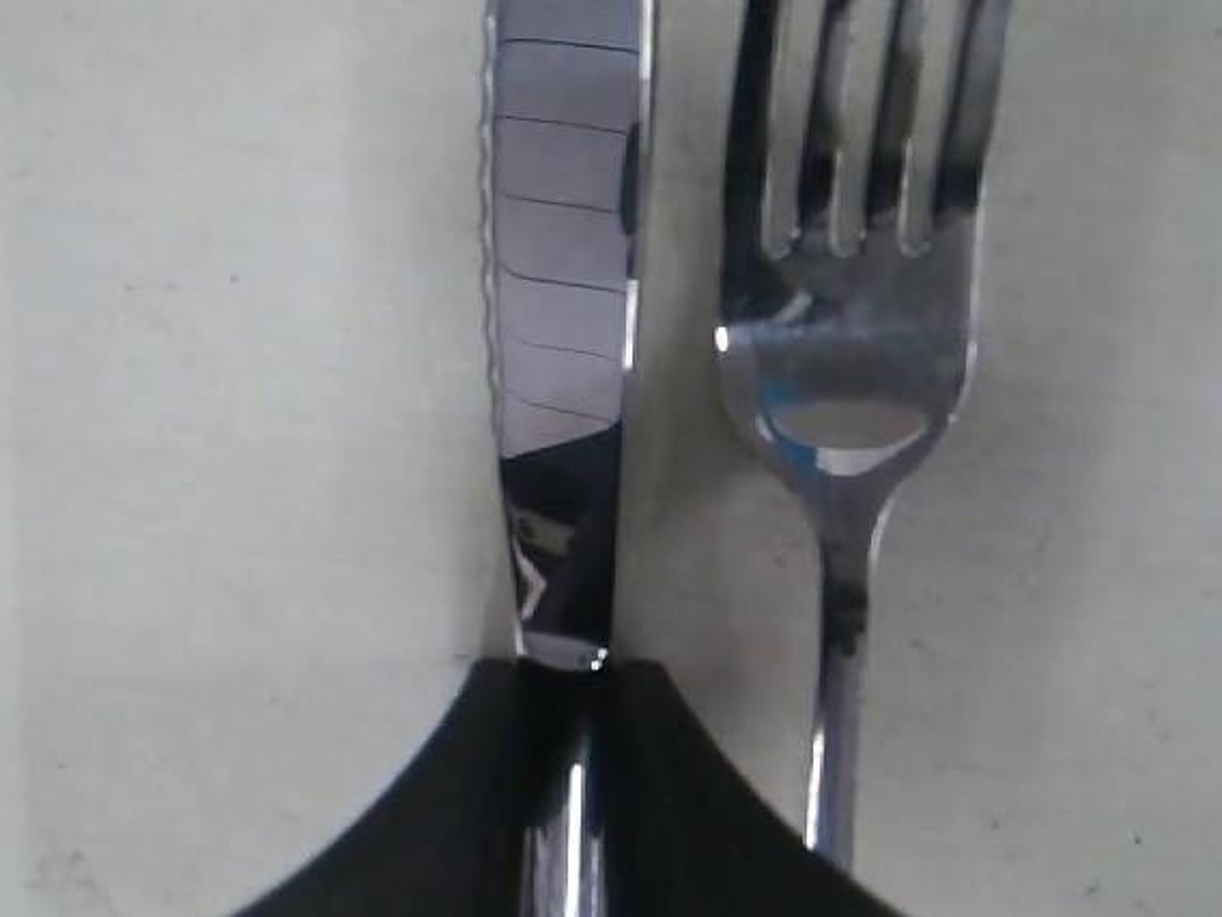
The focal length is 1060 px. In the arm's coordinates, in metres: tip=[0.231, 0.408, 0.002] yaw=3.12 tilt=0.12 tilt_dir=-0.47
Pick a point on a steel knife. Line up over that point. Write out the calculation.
Steel knife: at (562, 367)
Where the gripper would land: (554, 757)
Error right in the picture ~ -0.001 m
Error up in the picture ~ 0.046 m
Picture right, in the arm's axes = (cos(yaw), sin(yaw)) = (cos(3.12), sin(3.12)) = (-1.000, 0.022)
Picture up, in the arm's axes = (-sin(yaw), cos(yaw)) = (-0.022, -1.000)
Move = error right * picture right + error up * picture up = -0.001 * (-1.000, 0.022) + 0.046 * (-0.022, -1.000) = (0.000, -0.046) m
New position = tip + move = (0.231, 0.408) + (0.000, -0.046) = (0.231, 0.362) m
Distance to move = sqrt(0.000**2 + (-0.046)**2) = 0.046 m
Already lined up (within 0.02 m)? 0.046 >= 0.02, so no
